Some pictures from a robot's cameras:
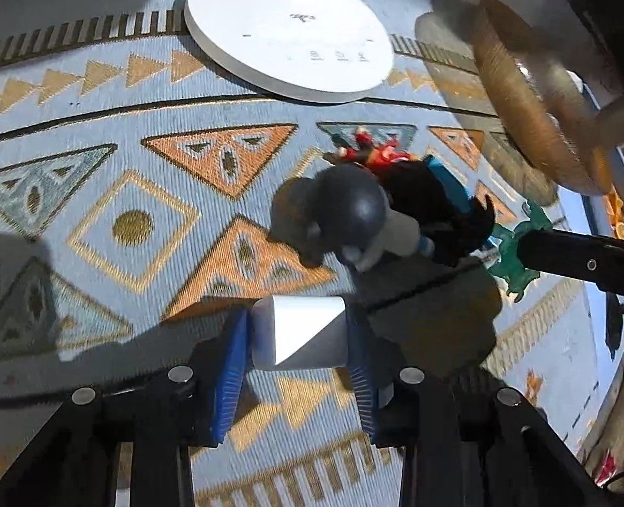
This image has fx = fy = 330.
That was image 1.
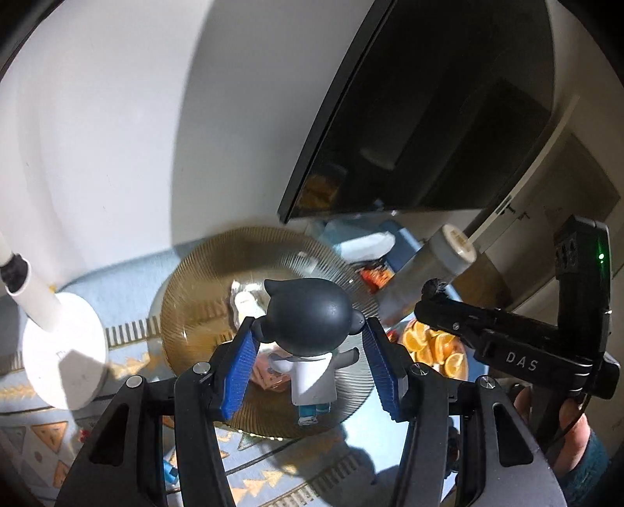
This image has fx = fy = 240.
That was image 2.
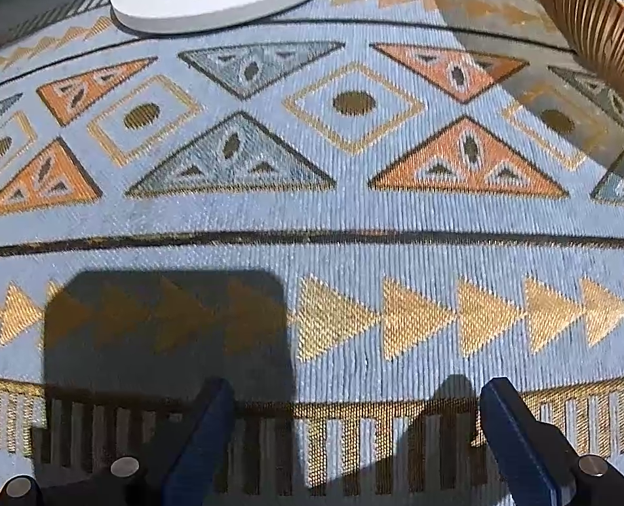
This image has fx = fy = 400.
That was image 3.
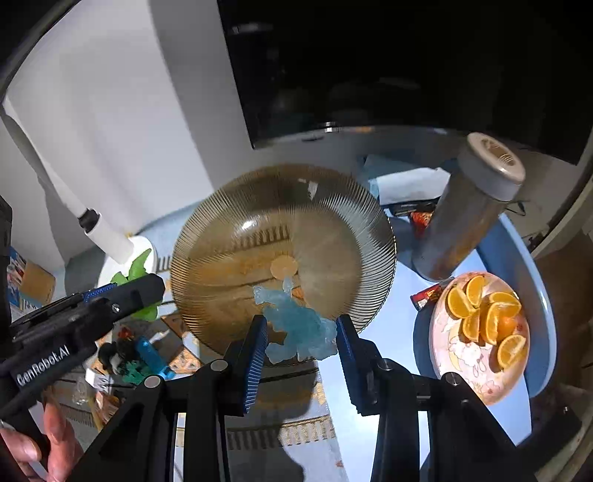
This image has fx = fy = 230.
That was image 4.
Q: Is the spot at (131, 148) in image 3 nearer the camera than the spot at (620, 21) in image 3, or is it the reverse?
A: the spot at (620, 21) in image 3
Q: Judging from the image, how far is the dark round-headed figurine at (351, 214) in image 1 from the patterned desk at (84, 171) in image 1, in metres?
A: Estimated: 0.126 m.
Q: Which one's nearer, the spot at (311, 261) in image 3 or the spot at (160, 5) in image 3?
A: The spot at (311, 261) in image 3 is closer.
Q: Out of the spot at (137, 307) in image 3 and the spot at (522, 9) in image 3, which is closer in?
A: It's the spot at (137, 307) in image 3.
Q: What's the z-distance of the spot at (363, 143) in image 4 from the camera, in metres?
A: The depth is 0.331 m.
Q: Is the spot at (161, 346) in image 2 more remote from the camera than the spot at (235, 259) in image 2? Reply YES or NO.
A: NO.
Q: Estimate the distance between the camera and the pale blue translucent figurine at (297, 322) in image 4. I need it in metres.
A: It's about 0.122 m away.
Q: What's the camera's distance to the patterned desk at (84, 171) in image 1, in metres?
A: Looks like 0.123 m.
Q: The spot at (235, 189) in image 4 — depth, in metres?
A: Looks like 0.318 m.
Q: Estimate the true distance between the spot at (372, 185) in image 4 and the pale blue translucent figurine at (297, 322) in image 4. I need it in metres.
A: Best guess: 0.264 m.
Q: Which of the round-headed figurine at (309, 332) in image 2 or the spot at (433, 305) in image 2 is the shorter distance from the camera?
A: That would be the round-headed figurine at (309, 332) in image 2.
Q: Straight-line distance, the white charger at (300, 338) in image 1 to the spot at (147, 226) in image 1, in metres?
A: About 0.083 m apart.
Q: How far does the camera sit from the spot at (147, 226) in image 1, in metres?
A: Roughly 0.132 m from the viewpoint.
